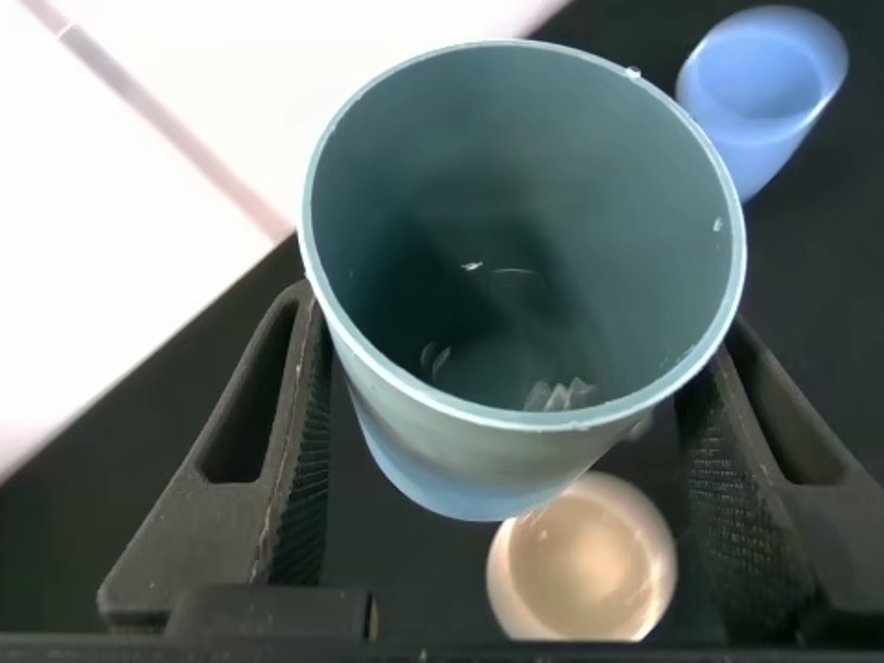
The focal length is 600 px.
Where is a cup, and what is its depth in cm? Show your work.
Position in the image: (761, 74)
Edge pixels: (700, 43), (809, 130)
Size in the image = √((809 − 700)² + (130 − 43)²) = 139 px
Physical size ≈ 8.0 cm
Distance = focal length × physical size / size in the image = 600 × 8.0 / 139 = 34.5 cm
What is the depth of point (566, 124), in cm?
11.5
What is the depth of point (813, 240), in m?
0.384
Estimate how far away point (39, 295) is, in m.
0.401
